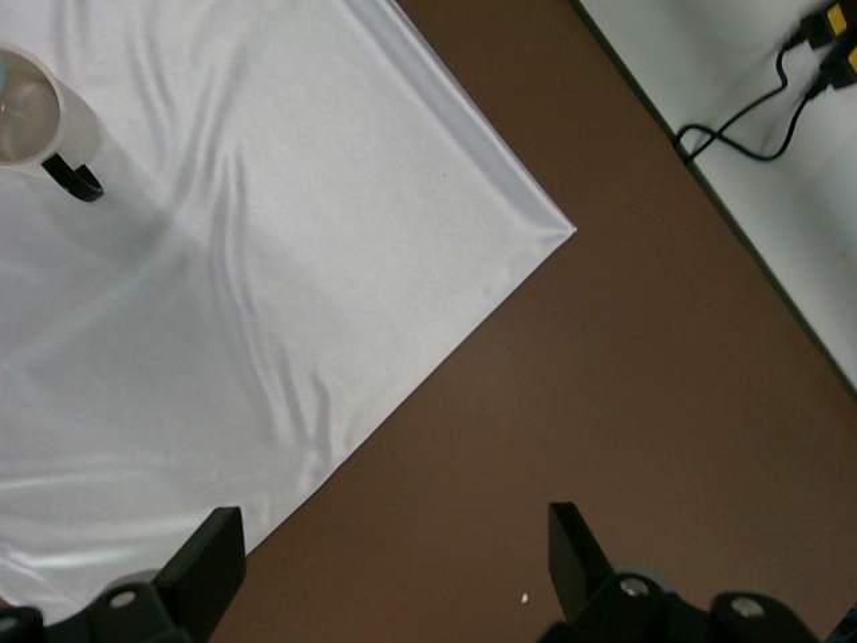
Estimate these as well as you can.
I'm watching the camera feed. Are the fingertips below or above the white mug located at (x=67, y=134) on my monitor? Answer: Below.
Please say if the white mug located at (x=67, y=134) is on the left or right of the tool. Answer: left
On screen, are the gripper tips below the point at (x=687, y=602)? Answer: No.
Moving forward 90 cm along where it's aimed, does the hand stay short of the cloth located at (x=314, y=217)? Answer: No.
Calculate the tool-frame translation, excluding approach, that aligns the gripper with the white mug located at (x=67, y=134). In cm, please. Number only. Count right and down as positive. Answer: -28.2, -18.3
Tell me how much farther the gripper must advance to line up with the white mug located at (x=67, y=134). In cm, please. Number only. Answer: 27.9
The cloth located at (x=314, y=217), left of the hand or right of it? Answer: left
